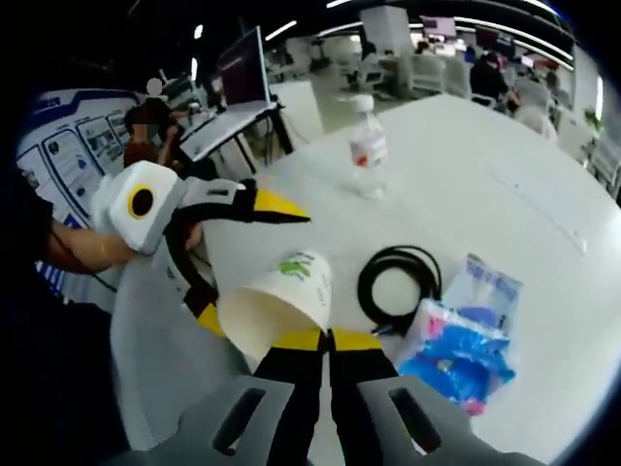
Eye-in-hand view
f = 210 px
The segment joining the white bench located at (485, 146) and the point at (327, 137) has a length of 18.3 in.
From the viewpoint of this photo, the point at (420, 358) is 5.9 in away.
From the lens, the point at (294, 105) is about 63.0 in away.
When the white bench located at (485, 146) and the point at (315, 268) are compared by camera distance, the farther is the white bench located at (485, 146).
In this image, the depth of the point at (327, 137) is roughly 21.9 in.
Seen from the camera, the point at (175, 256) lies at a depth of 5.8 in.
